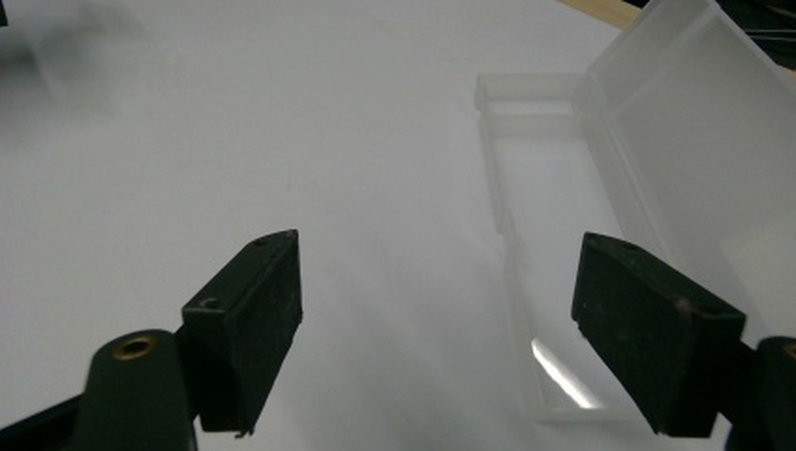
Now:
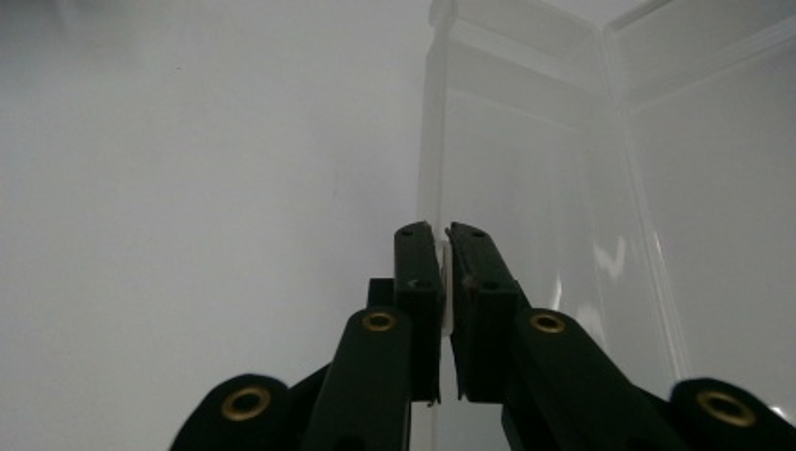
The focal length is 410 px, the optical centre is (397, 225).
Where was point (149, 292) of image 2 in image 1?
[146, 280]
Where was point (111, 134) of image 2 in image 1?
[103, 170]
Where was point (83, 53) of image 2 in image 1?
[74, 114]
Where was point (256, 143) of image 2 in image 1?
[223, 158]
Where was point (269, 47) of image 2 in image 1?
[227, 85]
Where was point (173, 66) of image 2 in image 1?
[149, 112]
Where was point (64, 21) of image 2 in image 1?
[56, 93]
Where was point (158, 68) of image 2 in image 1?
[137, 115]
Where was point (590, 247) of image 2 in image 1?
[508, 190]
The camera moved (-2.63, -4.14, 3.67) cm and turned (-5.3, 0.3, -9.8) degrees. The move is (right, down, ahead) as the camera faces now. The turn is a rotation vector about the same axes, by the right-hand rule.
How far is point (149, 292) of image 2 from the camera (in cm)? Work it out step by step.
In image 1: (146, 280)
Lens distortion: small
Corrected for the turn = (146, 280) rotated by (5.3, -0.3, 9.8) degrees = (141, 198)
Shift in y = 198 - 292 = -94 px
Pixels from centre = 198 - 225 = -27 px
Depth = (focal length * move down - pixels from centre * move ahead) / shift = (410 * (-4.14) - (-27) * 3.67) / (-94) = (-1697.4 - (-99.09)) / (-94) = -1598.31 / (-94) = 17.0 cm
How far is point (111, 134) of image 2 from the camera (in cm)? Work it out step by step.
In image 1: (103, 170)
Lens distortion: small
Corrected for the turn = (103, 170) rotated by (5.3, -0.3, 9.8) degrees = (110, 79)
Shift in y = 79 - 134 = -55 px
Pixels from centre = 79 - 225 = -146 px
Depth = (focal length * move down - pixels from centre * move ahead) / shift = (410 * (-4.14) - (-146) * 3.67) / (-55) = (-1697.4 - (-535.82)) / (-55) = -1161.58 / (-55) = 21.1 cm
